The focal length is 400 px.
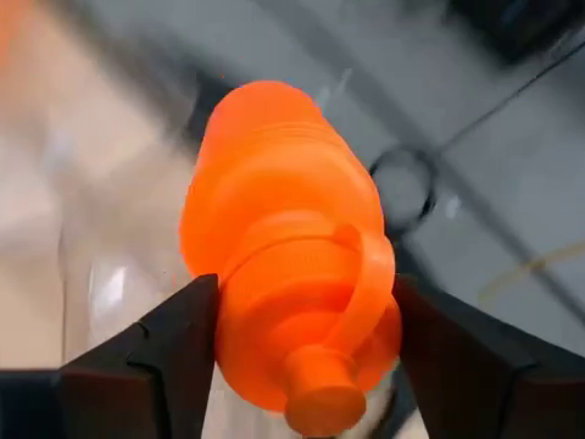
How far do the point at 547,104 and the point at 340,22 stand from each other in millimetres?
1131

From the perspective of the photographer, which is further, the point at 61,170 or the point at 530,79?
the point at 530,79

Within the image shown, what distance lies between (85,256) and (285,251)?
0.393 meters

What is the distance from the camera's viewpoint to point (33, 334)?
0.378 meters

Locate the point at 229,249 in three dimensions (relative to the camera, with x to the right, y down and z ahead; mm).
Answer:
(-19, 9, 117)

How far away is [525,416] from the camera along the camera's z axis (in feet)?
0.193

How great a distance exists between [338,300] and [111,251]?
399 millimetres

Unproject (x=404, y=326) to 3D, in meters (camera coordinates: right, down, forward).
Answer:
(0.026, 0.025, 0.095)

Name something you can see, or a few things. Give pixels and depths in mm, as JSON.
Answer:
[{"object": "orange bottle", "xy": [282, 232], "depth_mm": 98}]

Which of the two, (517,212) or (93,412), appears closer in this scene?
(93,412)

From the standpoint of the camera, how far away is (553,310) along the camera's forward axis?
67.57 inches

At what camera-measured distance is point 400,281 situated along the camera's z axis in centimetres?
10.1

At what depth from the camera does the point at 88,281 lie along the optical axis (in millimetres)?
408

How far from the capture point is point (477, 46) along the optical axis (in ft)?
6.503

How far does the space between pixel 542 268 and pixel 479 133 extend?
65.4 centimetres

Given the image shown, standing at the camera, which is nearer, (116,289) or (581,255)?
(116,289)

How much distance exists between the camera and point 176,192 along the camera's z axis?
1.536 ft

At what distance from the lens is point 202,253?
12.1 cm
